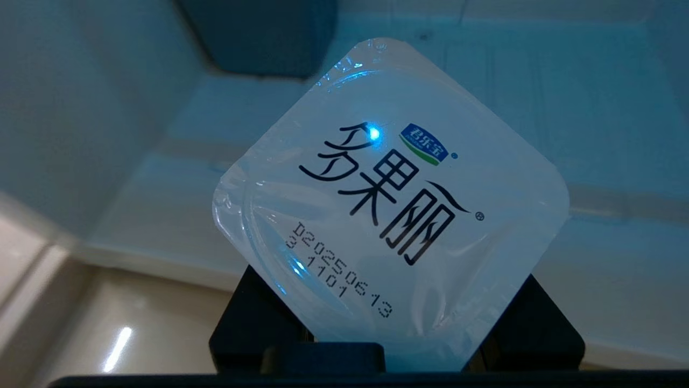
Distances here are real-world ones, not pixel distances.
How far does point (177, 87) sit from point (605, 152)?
258 millimetres

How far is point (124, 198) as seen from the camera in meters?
0.20

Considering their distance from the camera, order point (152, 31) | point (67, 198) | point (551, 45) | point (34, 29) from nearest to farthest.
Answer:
point (34, 29)
point (67, 198)
point (152, 31)
point (551, 45)

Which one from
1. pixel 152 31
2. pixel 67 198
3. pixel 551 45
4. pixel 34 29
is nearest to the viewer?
pixel 34 29

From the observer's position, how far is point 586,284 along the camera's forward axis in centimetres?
15.5

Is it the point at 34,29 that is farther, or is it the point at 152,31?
the point at 152,31

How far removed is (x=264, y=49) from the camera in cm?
22.4

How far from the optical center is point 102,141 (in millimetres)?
186

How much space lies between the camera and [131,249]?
191 mm

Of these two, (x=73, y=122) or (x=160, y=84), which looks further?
(x=160, y=84)

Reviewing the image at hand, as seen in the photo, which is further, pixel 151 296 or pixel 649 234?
pixel 151 296

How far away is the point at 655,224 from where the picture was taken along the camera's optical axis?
16.3 centimetres

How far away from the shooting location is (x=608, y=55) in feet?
0.74

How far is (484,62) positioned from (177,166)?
21.2cm

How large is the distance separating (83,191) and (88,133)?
0.099ft

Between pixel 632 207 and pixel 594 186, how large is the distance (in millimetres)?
18

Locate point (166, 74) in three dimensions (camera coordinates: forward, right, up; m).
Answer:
(0.218, -0.113, 0.075)

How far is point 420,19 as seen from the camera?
0.26 meters

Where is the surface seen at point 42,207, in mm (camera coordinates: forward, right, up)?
(165, -144, -6)

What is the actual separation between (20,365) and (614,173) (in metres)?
0.34

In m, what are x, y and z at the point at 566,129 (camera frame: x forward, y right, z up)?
(0.198, 0.126, 0.037)

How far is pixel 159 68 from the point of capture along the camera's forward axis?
0.695ft
